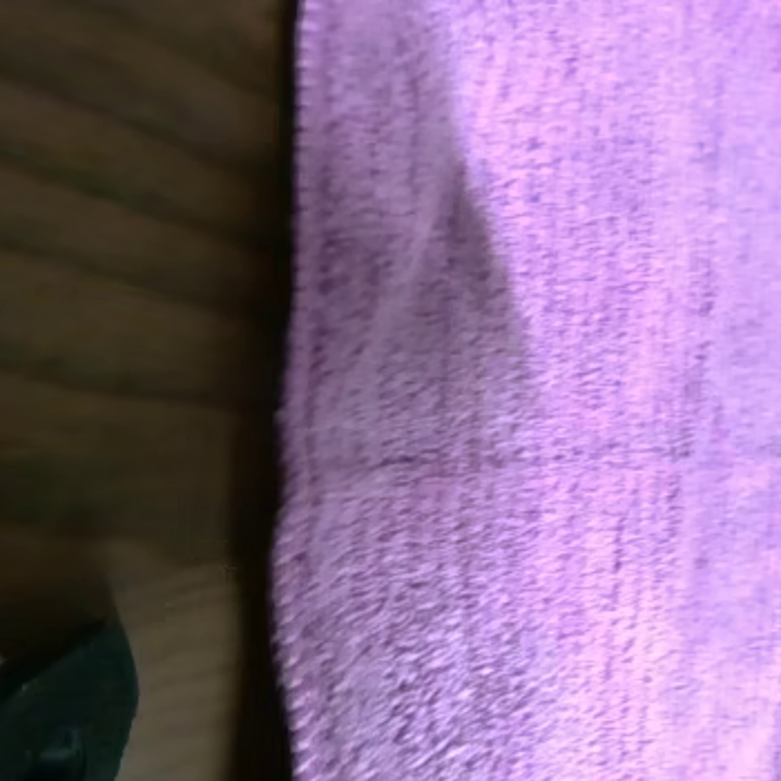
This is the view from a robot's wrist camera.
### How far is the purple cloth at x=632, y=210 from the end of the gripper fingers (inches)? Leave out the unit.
5.1

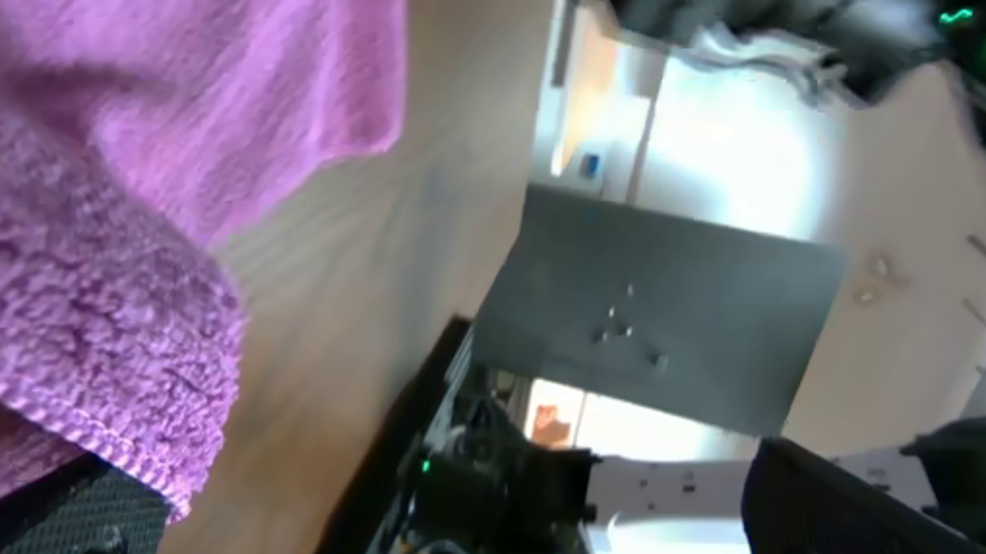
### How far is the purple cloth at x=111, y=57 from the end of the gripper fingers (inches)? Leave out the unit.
5.2

